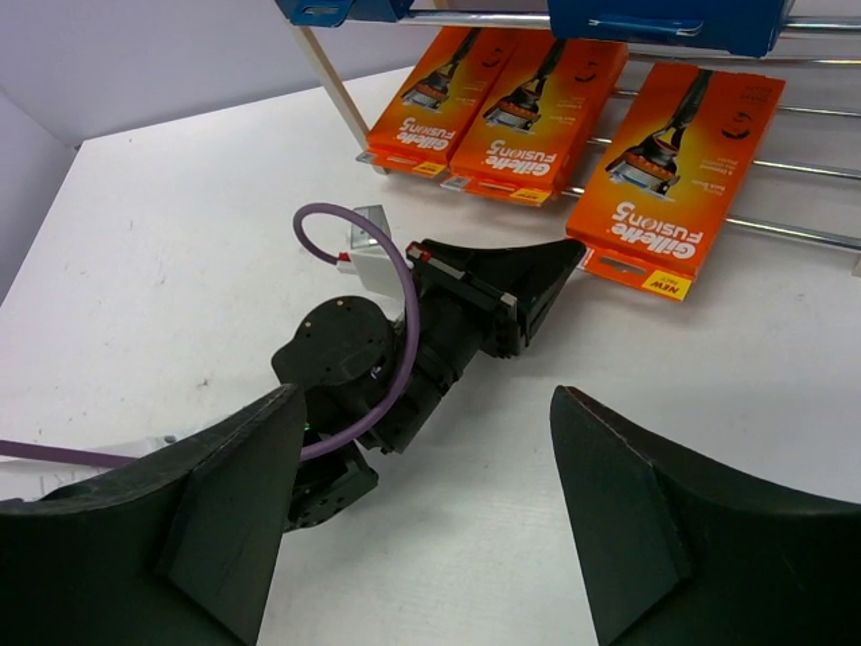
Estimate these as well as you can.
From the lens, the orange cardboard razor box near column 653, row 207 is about 38.2 centimeters away.
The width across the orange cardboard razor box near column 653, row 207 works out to 10.2 centimeters.
